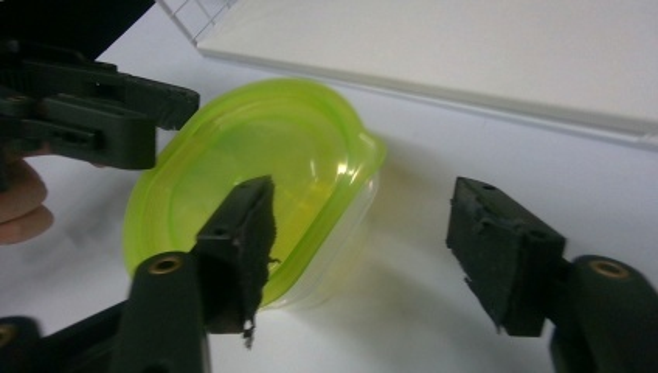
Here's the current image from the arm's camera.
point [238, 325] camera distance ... 0.08 m
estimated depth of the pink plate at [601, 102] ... not in this picture
